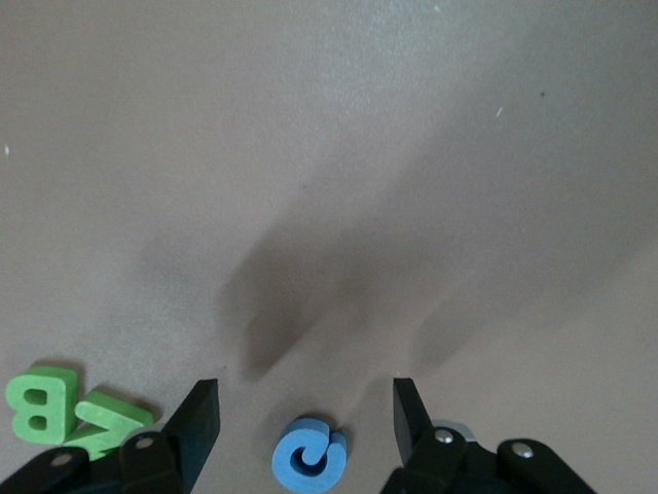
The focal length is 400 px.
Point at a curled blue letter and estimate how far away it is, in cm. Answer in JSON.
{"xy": [309, 458], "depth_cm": 17.3}
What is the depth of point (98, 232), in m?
0.162
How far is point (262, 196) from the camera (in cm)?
16.0
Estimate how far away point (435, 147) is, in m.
0.158
